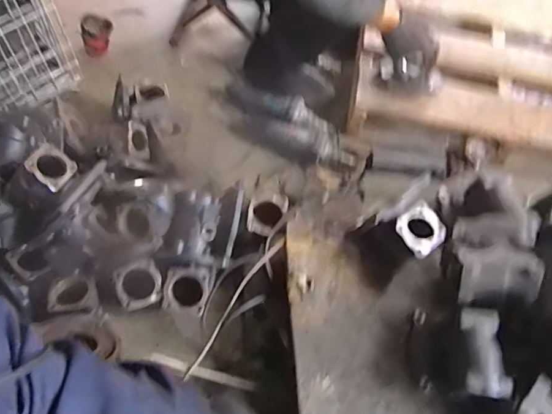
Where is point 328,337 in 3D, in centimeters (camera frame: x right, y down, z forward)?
(8.9, 22.6, 80.0)

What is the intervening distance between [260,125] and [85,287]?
1.918ft

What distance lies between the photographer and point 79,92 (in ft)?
3.949

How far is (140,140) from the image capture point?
98.8 cm

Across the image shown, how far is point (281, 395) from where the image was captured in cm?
85.0

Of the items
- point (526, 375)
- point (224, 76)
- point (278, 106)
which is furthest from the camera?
point (224, 76)

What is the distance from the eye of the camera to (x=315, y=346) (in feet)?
2.592

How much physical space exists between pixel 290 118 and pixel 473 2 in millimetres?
741

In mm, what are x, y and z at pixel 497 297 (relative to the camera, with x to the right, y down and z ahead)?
(365, 149, 783)

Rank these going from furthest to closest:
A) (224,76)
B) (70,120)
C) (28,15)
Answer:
(224,76), (70,120), (28,15)

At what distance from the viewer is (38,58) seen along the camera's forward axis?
1037 millimetres

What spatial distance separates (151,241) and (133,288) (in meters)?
0.091

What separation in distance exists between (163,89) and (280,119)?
29.7cm

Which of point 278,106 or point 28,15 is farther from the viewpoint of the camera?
point 278,106

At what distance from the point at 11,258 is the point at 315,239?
574mm

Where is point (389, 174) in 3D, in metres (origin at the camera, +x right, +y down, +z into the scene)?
(0.283, -0.082, 1.170)

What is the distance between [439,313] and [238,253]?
38.9cm

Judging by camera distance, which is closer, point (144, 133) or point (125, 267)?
point (125, 267)

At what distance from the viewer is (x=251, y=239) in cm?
89.0

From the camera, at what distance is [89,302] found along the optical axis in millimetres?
789

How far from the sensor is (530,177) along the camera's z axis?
46.72 inches

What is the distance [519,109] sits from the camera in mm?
1213

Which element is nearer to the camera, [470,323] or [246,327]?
[470,323]
